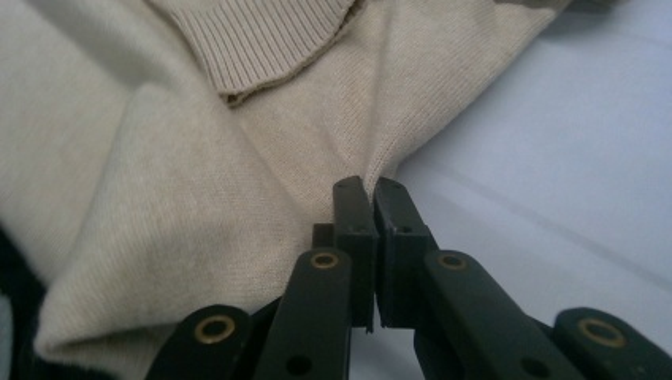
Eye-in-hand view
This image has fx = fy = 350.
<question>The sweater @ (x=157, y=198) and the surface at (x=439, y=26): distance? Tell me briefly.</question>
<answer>approx 12.7 cm</answer>
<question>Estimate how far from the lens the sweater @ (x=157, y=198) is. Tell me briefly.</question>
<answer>About 10.1 cm.</answer>
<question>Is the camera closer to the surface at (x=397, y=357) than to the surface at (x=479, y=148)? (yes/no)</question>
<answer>Yes</answer>
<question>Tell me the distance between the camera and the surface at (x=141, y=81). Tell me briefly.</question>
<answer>Roughly 16.0 cm.</answer>
